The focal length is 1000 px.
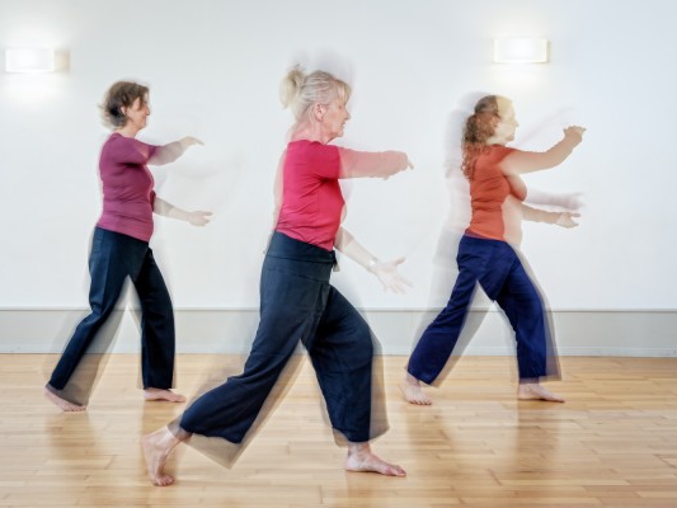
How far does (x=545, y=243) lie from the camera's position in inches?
223

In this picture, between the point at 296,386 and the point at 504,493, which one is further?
the point at 296,386

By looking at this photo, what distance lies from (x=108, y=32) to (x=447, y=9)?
1889 mm

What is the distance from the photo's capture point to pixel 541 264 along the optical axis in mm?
5656

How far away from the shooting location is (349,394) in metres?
3.09

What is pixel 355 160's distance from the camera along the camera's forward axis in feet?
9.33

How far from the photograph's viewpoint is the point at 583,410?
4153 mm

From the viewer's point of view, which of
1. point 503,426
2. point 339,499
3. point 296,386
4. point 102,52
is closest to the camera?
point 339,499

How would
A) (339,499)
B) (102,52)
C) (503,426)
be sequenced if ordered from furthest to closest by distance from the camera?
(102,52) → (503,426) → (339,499)

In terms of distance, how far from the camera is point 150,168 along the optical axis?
213 inches

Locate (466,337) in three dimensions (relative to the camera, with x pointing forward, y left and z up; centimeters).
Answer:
(479, -61, -40)

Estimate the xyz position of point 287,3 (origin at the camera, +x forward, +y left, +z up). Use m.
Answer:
(5.55, 0.28, 1.40)

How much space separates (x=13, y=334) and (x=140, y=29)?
1.86 metres

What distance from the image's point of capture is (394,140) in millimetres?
5564

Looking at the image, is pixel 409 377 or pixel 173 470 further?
pixel 409 377

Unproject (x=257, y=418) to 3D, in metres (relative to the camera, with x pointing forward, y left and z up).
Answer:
(3.02, 0.25, -0.50)

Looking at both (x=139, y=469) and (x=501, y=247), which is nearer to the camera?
(x=139, y=469)

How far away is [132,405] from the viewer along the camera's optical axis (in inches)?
164

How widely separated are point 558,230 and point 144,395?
2589 millimetres

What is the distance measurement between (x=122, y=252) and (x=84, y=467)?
106 centimetres

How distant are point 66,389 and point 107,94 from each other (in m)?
1.22

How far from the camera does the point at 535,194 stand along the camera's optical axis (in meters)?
5.46

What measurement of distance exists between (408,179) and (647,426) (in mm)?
2212
